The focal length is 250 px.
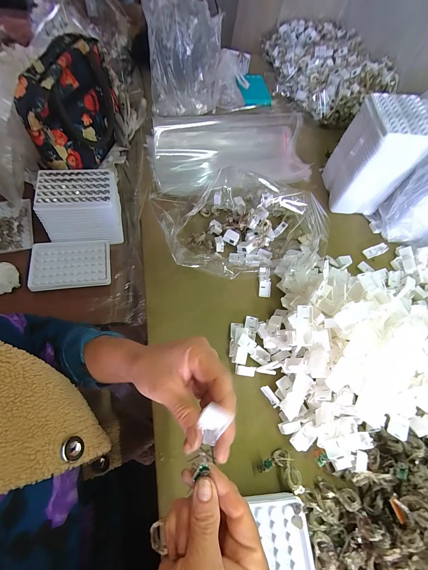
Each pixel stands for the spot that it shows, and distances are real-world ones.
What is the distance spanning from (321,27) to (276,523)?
117.9cm

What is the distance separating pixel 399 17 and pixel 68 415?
43.07 inches

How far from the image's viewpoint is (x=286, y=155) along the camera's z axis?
0.619 m

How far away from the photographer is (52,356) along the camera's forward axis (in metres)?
0.289

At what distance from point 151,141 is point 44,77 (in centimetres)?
20.3

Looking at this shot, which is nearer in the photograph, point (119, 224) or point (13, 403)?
point (13, 403)

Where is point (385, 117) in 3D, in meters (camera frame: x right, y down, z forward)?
(0.280, -0.268, 0.468)

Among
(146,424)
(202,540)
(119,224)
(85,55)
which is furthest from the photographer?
(85,55)

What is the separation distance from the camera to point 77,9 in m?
0.880

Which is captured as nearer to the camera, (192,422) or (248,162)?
(192,422)

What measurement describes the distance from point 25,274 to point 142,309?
8.49 inches

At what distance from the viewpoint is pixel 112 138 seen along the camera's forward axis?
1.912ft

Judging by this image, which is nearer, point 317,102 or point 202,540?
point 202,540

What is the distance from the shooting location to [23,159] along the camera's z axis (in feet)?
1.675

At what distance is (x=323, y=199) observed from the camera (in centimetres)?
61.5

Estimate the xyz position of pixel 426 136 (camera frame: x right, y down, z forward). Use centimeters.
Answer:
(33.0, -22.6, 44.4)

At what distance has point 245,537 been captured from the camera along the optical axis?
15.7 cm

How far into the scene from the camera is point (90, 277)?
0.422 m

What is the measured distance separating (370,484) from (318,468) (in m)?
0.063

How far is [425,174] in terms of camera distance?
45.3 cm

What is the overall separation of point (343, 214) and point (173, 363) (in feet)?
1.713

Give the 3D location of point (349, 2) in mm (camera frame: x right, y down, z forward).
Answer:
(397, -829, 884)

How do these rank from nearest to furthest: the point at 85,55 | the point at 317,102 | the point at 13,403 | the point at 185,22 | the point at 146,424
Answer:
the point at 13,403
the point at 146,424
the point at 85,55
the point at 185,22
the point at 317,102
